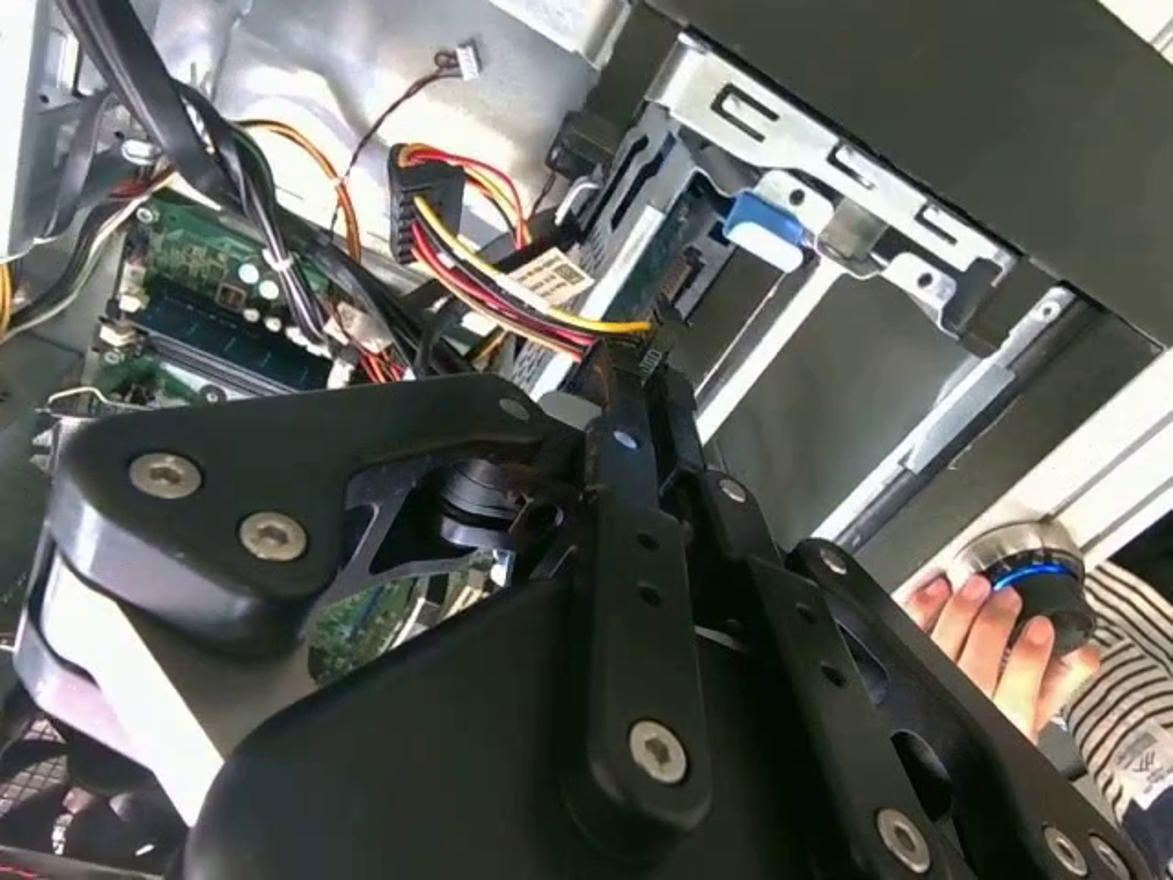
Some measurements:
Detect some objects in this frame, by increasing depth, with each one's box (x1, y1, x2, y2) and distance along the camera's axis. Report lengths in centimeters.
1. black cable: [57, 0, 227, 202], 15.6 cm
2. multicolored wire bundle: [400, 145, 651, 359], 15.6 cm
3. black cable: [40, 90, 114, 238], 20.6 cm
4. black cable: [180, 84, 328, 345], 21.9 cm
5. black cable: [279, 209, 471, 374], 25.3 cm
6. small white connector: [456, 40, 484, 81], 26.8 cm
7. black cable: [412, 297, 467, 378], 26.9 cm
8. small white connector: [117, 290, 148, 314], 28.3 cm
9. small white connector: [97, 321, 137, 348], 29.4 cm
10. green circuit board: [137, 198, 328, 314], 29.4 cm
11. black cable: [9, 200, 125, 332], 29.6 cm
12. black computer fan: [0, 689, 187, 876], 31.8 cm
13. green circuit board: [92, 352, 200, 409], 32.7 cm
14. green circuit board: [310, 579, 416, 686], 41.7 cm

